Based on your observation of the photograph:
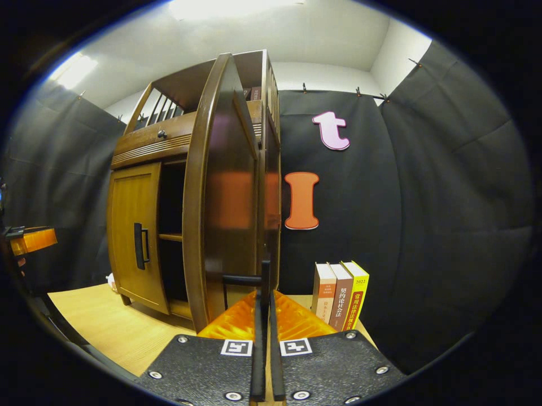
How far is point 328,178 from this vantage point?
90.1 centimetres

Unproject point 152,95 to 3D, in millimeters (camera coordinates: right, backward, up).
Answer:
(-1549, -1595, 1651)

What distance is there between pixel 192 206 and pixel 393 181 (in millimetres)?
1035

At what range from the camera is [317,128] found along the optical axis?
939 millimetres

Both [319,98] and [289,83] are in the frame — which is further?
[289,83]

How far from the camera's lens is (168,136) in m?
0.44

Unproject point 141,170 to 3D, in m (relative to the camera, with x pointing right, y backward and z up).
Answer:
(-0.400, -0.452, 0.119)

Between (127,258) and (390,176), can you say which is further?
(390,176)

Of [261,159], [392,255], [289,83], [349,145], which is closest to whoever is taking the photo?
[261,159]

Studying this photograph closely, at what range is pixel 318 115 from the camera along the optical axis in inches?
37.23

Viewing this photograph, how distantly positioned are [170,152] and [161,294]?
1.581ft

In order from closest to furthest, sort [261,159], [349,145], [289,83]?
[261,159]
[349,145]
[289,83]

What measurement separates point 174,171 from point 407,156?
3.604 ft

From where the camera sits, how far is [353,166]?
2.908 feet

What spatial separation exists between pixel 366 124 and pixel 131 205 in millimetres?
1243

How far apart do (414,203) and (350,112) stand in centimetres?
71.8

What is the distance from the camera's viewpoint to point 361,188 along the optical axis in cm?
86.5

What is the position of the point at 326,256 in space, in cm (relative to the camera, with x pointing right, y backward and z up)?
(28.4, -86.0, -30.7)

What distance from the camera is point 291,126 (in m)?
0.96

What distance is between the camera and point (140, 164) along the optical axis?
464 mm

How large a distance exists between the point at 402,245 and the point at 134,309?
4.363 ft

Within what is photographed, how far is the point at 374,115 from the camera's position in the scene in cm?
89.4

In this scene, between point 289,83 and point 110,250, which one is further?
point 289,83
